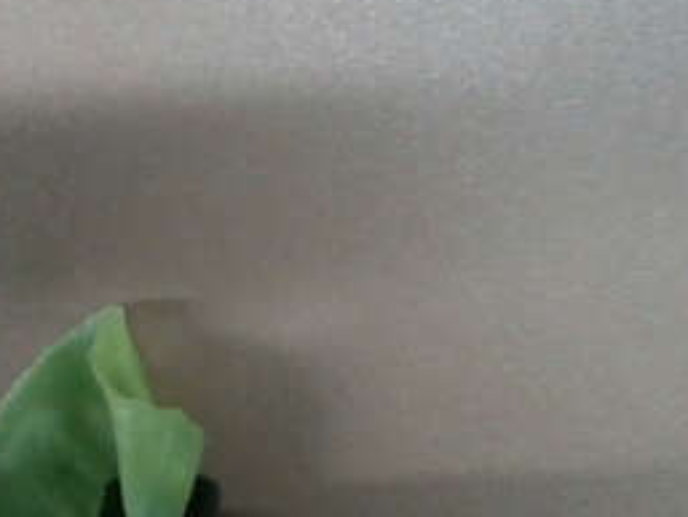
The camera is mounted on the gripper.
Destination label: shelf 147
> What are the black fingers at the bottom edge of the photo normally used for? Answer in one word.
Gripping
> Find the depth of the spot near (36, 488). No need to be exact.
Roughly 148 millimeters.
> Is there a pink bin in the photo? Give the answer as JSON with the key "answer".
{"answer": "no"}
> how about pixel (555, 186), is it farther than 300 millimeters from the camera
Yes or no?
No
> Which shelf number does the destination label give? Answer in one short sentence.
The label gives shelf 147.
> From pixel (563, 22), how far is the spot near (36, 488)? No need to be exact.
Looks like 99 millimeters.
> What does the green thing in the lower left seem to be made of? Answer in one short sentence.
It seems to be made of a thin, soft, bendable material, like cloth or a leaf.
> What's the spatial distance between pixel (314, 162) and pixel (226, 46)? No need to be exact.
Roughly 20 millimeters in a straight line.
